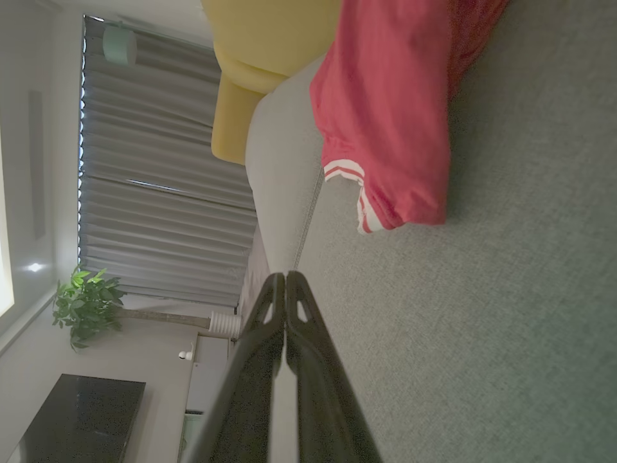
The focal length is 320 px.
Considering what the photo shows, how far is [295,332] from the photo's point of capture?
0.244 ft

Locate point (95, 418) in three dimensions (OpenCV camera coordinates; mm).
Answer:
(-1671, 1469, 2210)

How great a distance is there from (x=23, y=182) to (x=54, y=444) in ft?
7.957

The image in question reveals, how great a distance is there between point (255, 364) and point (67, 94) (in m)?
4.186

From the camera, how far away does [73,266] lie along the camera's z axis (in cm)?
367.4

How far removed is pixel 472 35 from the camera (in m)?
0.180

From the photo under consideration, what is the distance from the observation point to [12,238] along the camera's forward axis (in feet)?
9.268

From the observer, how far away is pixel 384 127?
18.3 cm

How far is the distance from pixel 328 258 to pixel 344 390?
261 mm

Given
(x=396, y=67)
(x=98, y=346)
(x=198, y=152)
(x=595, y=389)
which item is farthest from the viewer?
(x=198, y=152)

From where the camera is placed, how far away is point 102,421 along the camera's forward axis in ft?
7.236

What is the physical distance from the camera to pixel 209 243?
3.977 meters

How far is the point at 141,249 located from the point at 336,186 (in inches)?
160.33

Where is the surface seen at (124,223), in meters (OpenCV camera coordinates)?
(-2.235, -0.103, 3.677)

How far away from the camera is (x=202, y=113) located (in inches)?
137.25

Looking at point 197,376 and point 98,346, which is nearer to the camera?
point 197,376

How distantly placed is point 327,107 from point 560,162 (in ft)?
0.547

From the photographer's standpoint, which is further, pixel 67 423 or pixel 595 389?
pixel 67 423

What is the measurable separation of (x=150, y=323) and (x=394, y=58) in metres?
3.942

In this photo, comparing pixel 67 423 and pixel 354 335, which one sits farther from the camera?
pixel 67 423

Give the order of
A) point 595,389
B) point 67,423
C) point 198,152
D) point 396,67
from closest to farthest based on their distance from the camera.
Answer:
point 595,389 → point 396,67 → point 67,423 → point 198,152

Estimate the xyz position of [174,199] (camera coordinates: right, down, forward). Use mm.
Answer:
(-1608, -391, 3712)

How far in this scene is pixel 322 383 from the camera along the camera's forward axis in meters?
0.061
